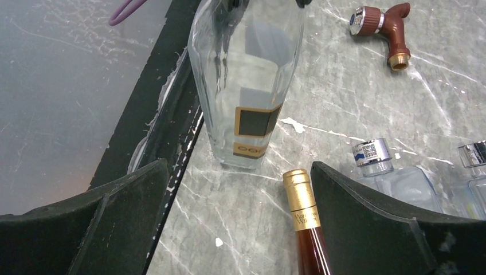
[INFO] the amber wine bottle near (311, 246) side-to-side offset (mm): right by 69
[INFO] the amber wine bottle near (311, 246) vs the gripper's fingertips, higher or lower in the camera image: lower
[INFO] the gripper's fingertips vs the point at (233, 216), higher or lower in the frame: higher
